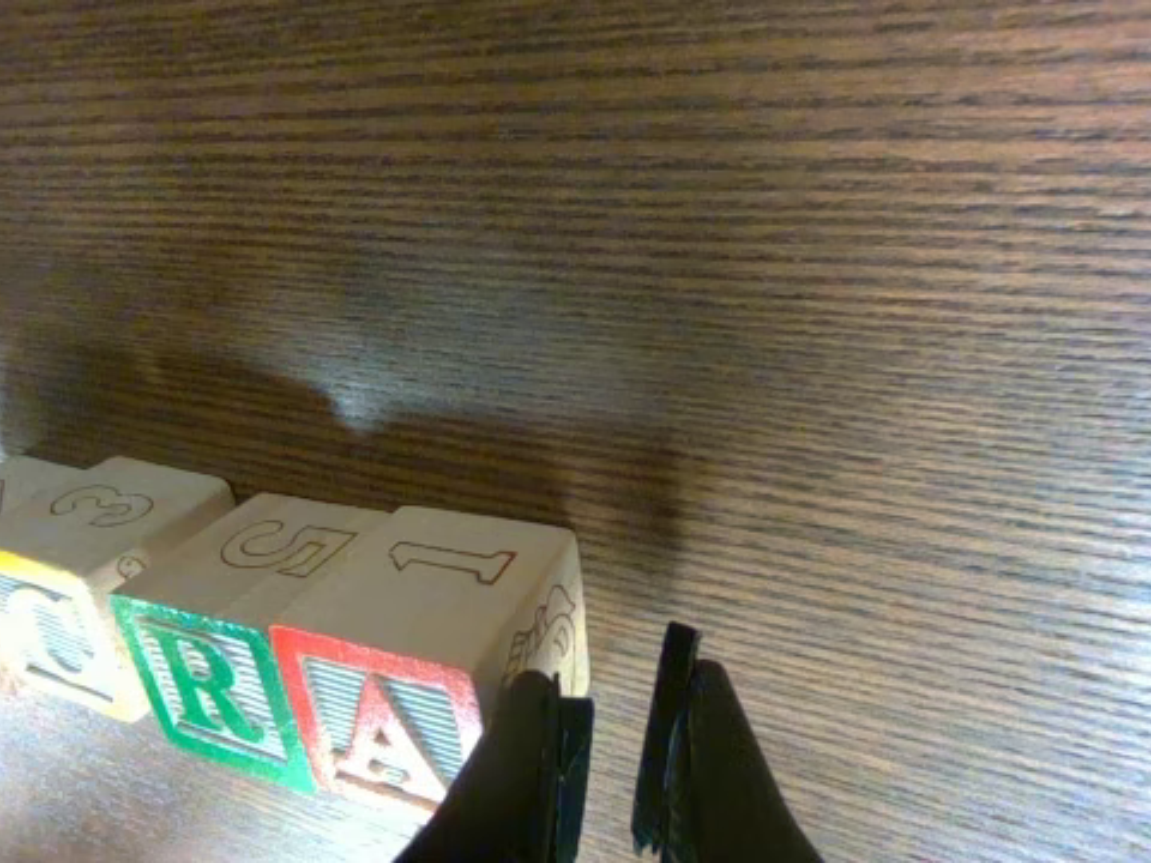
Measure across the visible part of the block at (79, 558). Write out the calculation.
Actual size ≈ 4.1 cm
Edges: (26, 685), (123, 458)
Apparent size = √((123 - 26)² + (685 - 458)²) = 247 px
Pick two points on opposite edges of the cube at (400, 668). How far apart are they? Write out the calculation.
Actual size ≈ 4.5 cm
Edges: (304, 741), (574, 538)
Apparent size = √((574 - 304)² + (741 - 538)²) = 338 px
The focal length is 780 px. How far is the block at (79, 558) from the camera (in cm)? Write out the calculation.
Distance from the camera = focal length × actual size / apparent size = 780 × 4.1 / 247 = 12.9 cm
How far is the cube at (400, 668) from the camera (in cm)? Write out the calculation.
Distance from the camera = focal length × actual size / apparent size = 780 × 4.5 / 338 = 10.4 cm
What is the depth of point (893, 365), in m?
0.085
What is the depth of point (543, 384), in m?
0.104
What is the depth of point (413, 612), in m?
0.095
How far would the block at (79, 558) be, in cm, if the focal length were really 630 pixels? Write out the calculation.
Distance from the camera = focal length × actual size / apparent size = 630 × 4.1 / 247 = 10.5 cm
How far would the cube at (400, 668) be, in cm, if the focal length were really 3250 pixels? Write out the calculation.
Distance from the camera = focal length × actual size / apparent size = 3250 × 4.5 / 338 = 43.3 cm
